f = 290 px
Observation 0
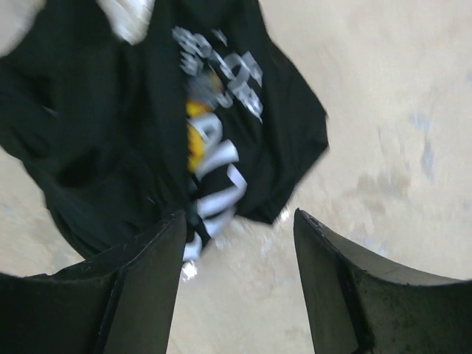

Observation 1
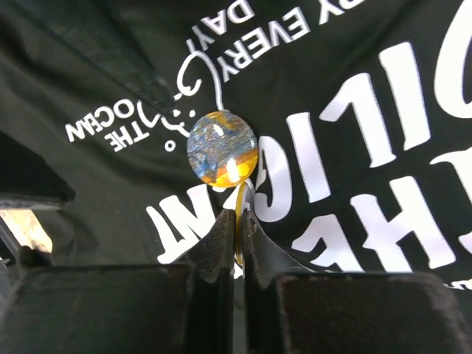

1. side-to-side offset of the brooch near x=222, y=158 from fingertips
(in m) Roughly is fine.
left by 0.01
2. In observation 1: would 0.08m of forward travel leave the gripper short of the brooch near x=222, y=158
no
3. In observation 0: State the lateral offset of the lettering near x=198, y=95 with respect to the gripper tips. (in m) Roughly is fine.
left by 0.03
